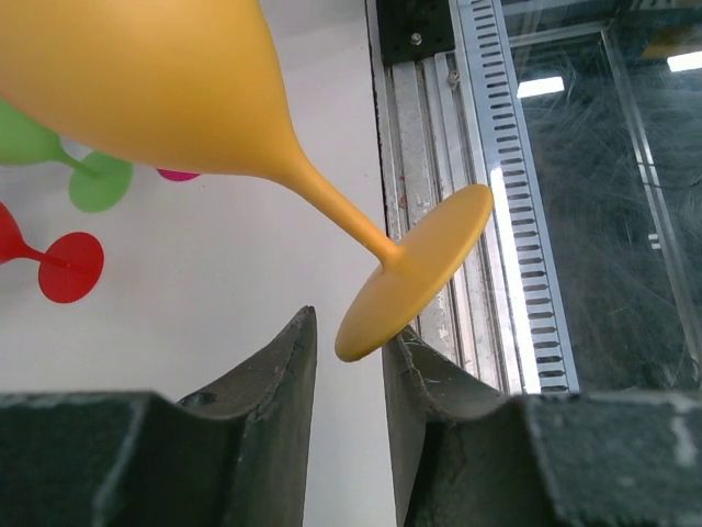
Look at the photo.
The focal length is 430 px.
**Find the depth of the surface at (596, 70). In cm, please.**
37.2 centimeters

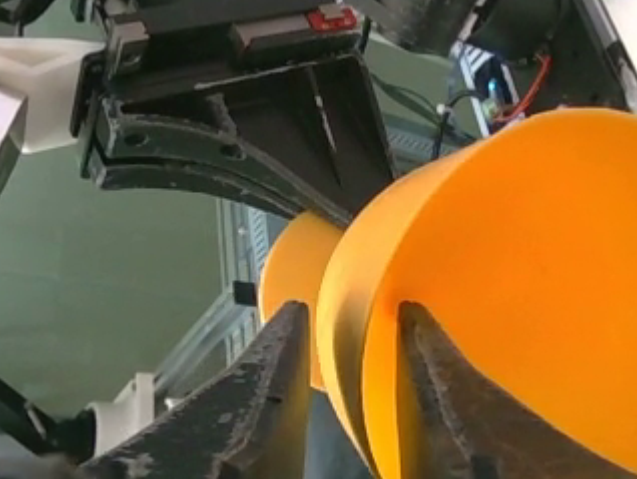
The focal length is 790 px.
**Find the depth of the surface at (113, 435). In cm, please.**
98.4 centimeters

